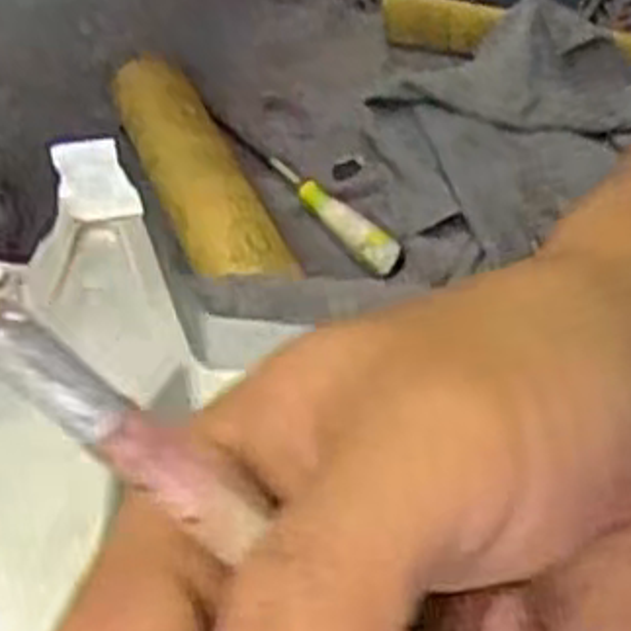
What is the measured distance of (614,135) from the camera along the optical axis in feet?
3.43

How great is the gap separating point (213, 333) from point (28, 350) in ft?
0.78

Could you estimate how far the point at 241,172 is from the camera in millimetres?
1027

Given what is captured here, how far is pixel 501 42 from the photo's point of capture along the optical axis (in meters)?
1.04

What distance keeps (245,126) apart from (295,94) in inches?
2.04

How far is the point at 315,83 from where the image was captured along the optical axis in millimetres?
1083

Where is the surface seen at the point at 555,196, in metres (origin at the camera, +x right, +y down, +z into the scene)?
(0.193, -0.095, 1.028)

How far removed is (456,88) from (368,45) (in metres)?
0.09

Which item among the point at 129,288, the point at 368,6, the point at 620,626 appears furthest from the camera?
the point at 368,6

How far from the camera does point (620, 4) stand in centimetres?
117.6

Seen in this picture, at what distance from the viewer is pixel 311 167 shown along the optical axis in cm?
112.5

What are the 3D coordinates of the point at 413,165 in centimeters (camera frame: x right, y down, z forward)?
(7.8, -11.9, 102.5)

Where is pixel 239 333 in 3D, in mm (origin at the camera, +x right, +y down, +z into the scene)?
(-23, 5, 393)

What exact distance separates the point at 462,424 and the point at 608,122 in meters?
0.92

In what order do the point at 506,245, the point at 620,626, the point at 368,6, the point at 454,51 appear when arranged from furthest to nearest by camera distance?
the point at 368,6
the point at 454,51
the point at 506,245
the point at 620,626

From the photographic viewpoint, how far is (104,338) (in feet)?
1.23

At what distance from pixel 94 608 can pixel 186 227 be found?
0.78 meters

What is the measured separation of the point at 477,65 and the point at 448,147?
0.286ft

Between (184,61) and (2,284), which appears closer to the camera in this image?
(2,284)

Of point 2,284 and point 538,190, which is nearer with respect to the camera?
point 2,284

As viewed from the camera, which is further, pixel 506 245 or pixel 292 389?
pixel 506 245

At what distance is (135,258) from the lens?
1.331 feet

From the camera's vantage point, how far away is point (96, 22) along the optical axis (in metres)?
1.11
